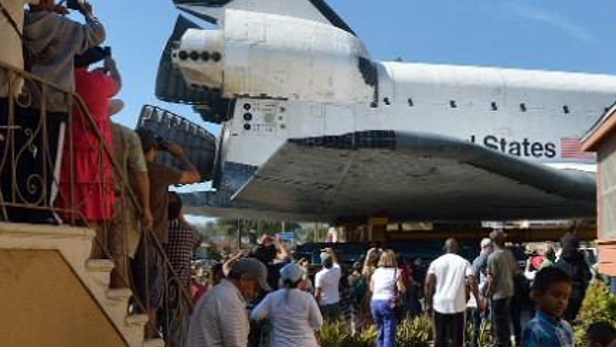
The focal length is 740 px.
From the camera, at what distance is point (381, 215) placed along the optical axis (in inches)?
750

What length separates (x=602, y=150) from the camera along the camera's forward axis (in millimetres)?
10874

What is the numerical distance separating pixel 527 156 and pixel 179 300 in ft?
47.1

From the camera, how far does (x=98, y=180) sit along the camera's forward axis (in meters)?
5.70

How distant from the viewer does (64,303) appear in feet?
15.6

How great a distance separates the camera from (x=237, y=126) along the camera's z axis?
17628mm

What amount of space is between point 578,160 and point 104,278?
1718cm

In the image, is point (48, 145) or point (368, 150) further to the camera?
point (368, 150)

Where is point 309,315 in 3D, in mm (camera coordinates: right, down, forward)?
(20, 1245, 6458)

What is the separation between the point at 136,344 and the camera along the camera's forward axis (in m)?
5.51

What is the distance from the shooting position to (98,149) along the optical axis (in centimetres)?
557

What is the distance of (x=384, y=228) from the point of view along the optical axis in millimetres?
18694

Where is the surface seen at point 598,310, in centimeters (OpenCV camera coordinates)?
(418, 196, 1006)

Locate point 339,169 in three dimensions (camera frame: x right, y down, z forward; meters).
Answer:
(0.73, -0.08, 16.48)

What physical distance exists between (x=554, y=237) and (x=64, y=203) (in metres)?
14.6

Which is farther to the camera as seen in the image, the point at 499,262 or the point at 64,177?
the point at 499,262

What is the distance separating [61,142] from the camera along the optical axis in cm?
518

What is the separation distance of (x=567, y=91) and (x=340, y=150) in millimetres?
7916

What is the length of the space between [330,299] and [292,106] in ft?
24.6

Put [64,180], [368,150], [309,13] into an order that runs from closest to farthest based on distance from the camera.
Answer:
[64,180] < [368,150] < [309,13]

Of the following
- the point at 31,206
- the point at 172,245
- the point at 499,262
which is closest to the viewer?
the point at 31,206

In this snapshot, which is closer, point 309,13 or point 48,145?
point 48,145

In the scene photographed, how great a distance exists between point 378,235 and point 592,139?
8.40m
